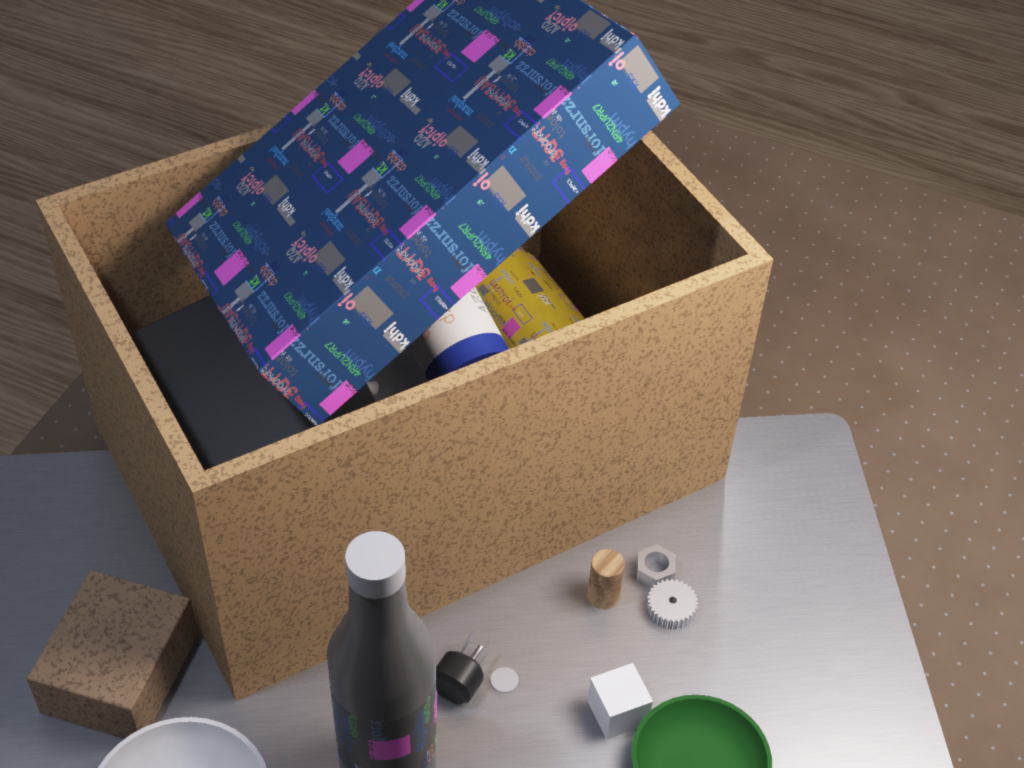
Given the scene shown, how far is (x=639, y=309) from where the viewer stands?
0.920 metres

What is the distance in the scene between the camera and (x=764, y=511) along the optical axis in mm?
1099

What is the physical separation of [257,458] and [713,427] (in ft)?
1.159

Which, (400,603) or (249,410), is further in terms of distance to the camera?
(249,410)

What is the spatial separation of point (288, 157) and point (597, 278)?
29.5cm

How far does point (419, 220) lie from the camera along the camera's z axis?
0.842 meters

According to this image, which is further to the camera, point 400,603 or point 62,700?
point 62,700

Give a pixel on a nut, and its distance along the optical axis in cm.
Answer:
[658, 558], 106.2 cm

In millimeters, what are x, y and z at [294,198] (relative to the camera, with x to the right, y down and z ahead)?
(-130, -111, 924)

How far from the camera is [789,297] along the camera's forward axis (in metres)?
1.244

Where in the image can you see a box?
(113, 655)

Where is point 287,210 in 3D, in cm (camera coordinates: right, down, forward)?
(-13.4, -10.3, 92.0)

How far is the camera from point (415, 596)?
3.314 feet

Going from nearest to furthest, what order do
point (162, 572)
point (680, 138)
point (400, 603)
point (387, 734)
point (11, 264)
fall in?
point (400, 603), point (387, 734), point (162, 572), point (680, 138), point (11, 264)

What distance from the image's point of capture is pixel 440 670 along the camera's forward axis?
3.201 feet

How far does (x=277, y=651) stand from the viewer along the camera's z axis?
3.185 feet

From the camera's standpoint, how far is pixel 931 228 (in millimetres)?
1303

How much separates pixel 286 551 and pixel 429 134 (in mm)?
256

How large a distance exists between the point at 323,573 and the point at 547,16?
35.7 centimetres
